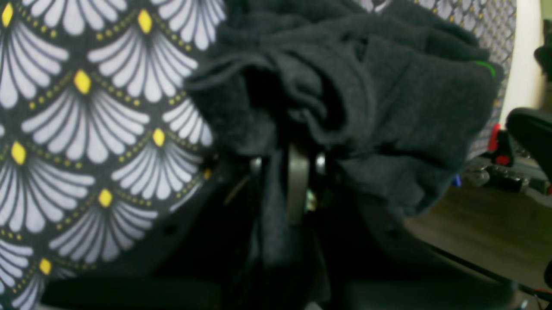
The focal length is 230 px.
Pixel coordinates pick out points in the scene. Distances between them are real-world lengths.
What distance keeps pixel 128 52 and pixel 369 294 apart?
9.1 centimetres

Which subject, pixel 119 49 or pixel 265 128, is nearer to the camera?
pixel 119 49

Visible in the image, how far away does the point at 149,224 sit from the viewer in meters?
0.093

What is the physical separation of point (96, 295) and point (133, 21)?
0.074 meters

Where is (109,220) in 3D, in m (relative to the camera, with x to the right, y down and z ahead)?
(-0.062, 0.023, 0.084)

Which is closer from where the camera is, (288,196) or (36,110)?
(36,110)

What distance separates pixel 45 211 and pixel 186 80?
0.201ft

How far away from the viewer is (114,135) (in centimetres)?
7.7

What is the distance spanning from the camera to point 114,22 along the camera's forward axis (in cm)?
6.9

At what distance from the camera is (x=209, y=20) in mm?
85

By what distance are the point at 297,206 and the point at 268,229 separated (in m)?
0.015

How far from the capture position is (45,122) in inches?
2.60

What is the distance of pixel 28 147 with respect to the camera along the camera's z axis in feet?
0.215

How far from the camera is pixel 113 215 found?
0.084m

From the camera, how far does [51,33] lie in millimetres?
62

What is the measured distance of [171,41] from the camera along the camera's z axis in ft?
0.260

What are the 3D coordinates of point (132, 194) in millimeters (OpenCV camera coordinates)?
(-55, 14, 86)

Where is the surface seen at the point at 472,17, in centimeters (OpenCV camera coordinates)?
(19.1, -13.9, 22.9)
